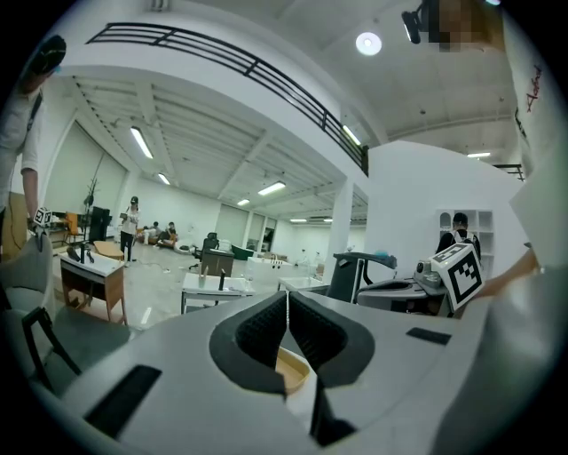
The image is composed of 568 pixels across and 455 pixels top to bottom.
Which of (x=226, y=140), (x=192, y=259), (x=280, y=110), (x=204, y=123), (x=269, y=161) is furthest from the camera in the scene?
(x=192, y=259)

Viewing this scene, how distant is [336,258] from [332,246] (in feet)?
2.034

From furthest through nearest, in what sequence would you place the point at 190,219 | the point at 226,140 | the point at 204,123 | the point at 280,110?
the point at 190,219
the point at 226,140
the point at 204,123
the point at 280,110

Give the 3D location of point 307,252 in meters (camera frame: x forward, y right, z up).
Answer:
(5.743, 0.928, -1.219)

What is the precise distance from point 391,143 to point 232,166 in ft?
12.971

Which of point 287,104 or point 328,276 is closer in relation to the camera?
point 287,104

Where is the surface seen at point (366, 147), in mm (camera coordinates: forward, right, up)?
(3135, 2273, 2198)

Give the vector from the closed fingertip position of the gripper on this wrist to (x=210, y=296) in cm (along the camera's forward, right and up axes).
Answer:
(94.7, -70.5, -60.7)

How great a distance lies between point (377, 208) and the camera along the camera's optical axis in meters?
2.532

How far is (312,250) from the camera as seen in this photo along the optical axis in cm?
576.8

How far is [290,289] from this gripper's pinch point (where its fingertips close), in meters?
1.778

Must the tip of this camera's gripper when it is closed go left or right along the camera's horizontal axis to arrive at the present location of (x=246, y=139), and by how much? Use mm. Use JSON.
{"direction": "left", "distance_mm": 702}

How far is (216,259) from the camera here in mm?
3091

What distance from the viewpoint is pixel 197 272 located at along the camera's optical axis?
3129 mm

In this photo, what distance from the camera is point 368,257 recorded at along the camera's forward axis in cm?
129.3

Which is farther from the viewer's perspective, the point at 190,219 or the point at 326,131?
the point at 190,219

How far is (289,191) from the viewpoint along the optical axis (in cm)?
411.8

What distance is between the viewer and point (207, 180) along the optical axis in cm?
415.5

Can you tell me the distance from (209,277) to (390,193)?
3.436m

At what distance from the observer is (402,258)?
75.86 inches

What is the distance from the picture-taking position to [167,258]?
334.3 centimetres

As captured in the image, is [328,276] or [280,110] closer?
[280,110]

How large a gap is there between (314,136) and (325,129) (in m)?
0.682

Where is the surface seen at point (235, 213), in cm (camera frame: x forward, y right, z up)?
(532.1, -209.0, 46.5)

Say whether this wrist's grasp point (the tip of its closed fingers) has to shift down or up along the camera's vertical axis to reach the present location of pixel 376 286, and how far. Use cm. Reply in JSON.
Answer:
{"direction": "down", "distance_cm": 5.5}

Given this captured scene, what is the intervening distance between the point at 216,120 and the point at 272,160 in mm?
1273

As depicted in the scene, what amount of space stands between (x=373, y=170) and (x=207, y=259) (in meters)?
4.568
